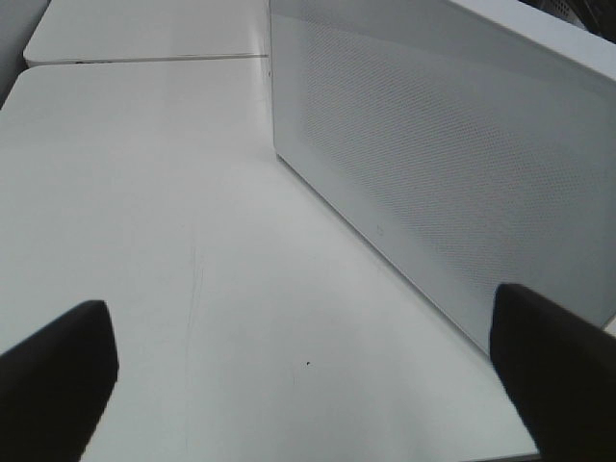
- depth reading for point column 312, row 336 (cm): 38
- distance from point column 166, row 386 to point column 109, row 153 (cm): 29
- point column 197, row 85 or point column 166, row 386 nearer camera: point column 166, row 386
- range point column 413, row 335 to point column 312, row 336 (cm): 8
- which nearer point column 280, row 268 or point column 109, row 153: point column 280, row 268
- distance between point column 280, row 268 and point column 197, row 85 (cm): 32
- point column 413, row 335 depth estimate (cm): 38
